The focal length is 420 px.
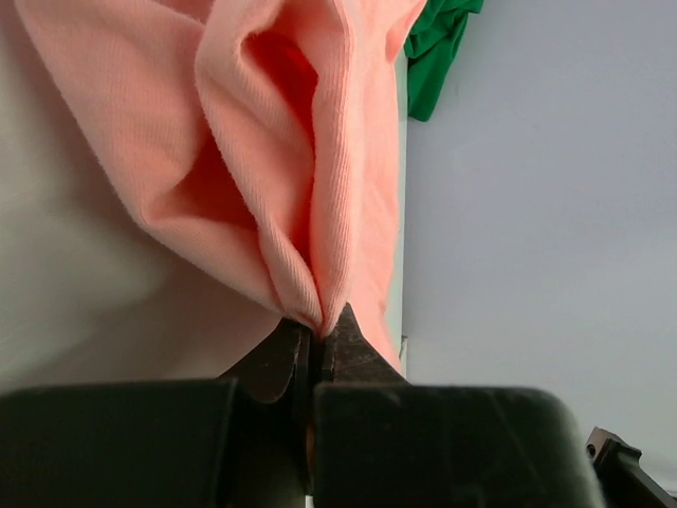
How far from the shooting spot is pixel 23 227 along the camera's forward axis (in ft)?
0.274

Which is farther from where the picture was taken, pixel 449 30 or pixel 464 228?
pixel 464 228

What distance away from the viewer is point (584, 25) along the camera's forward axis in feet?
1.947

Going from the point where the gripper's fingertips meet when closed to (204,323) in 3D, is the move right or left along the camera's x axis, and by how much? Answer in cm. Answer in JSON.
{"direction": "left", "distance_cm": 4.4}

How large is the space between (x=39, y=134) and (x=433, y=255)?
74.2 cm

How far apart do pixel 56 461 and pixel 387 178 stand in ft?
0.871

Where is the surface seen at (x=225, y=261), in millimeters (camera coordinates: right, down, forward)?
(-32, 1, 114)

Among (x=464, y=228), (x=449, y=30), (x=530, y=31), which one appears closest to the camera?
(x=449, y=30)

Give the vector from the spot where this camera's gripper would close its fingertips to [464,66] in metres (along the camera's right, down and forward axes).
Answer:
(0.202, -0.324, 0.503)

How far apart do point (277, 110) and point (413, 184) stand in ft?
2.166

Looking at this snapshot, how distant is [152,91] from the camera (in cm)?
10.1

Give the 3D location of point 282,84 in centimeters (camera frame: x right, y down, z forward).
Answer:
(-1.6, -4.7, 11.0)

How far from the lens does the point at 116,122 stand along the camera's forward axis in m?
0.097

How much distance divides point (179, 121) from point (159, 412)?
93mm

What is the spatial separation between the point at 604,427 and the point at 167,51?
956 millimetres

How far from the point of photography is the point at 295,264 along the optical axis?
10.9 cm

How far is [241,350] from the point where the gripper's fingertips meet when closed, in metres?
0.052

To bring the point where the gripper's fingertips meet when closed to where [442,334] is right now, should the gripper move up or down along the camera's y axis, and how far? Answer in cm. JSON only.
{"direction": "down", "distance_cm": 13.7}

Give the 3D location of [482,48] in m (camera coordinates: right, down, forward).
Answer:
(0.219, -0.328, 0.637)

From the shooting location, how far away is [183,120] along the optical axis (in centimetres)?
10.7

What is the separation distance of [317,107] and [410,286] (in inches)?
28.94

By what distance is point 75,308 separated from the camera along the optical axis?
97 mm

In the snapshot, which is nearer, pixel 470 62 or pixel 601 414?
pixel 470 62

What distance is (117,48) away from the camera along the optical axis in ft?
0.312

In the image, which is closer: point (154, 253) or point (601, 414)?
point (154, 253)

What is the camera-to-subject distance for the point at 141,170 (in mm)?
103

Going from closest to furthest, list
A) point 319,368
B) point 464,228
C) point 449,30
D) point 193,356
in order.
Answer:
point 319,368
point 193,356
point 449,30
point 464,228
